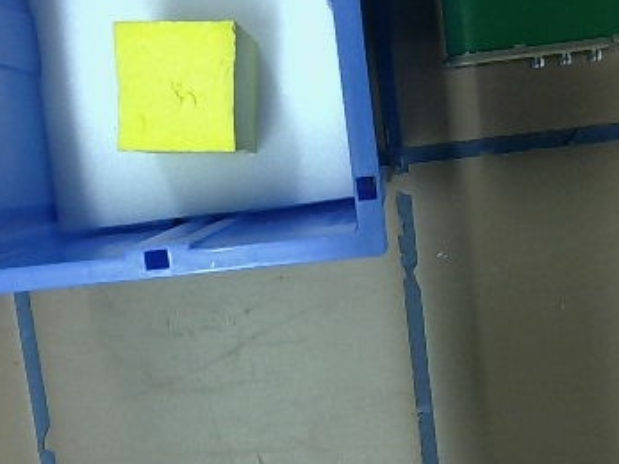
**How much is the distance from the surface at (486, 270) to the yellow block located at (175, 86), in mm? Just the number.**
211

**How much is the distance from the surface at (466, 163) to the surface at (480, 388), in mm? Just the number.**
138

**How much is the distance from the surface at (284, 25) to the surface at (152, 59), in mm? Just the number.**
81

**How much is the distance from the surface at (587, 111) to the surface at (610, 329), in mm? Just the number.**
131

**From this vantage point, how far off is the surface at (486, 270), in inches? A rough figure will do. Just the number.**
19

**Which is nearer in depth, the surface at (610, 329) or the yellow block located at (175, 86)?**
yellow block located at (175, 86)

